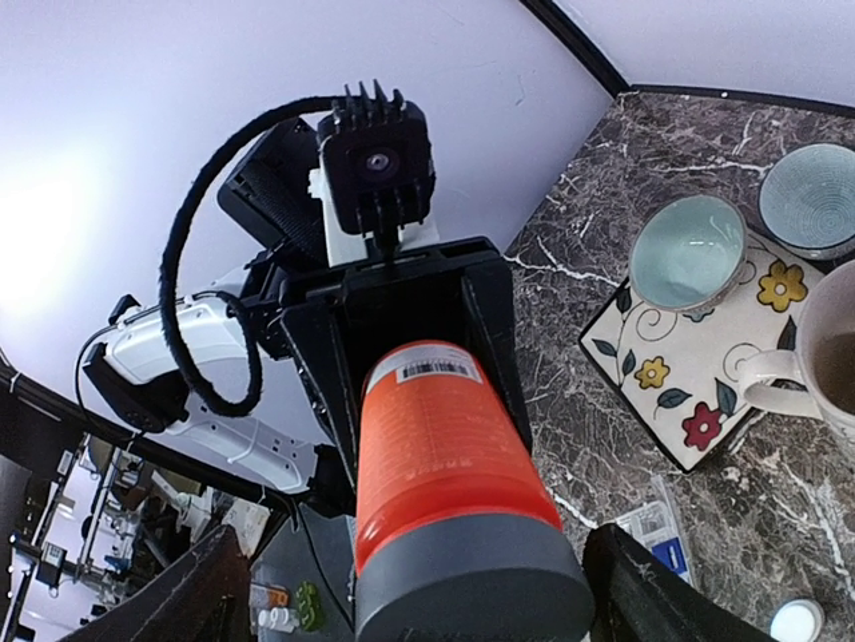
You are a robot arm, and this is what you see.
Say how far the tool tip is from the floral tile. (in meters) A rough figure will do.
0.37 metres.
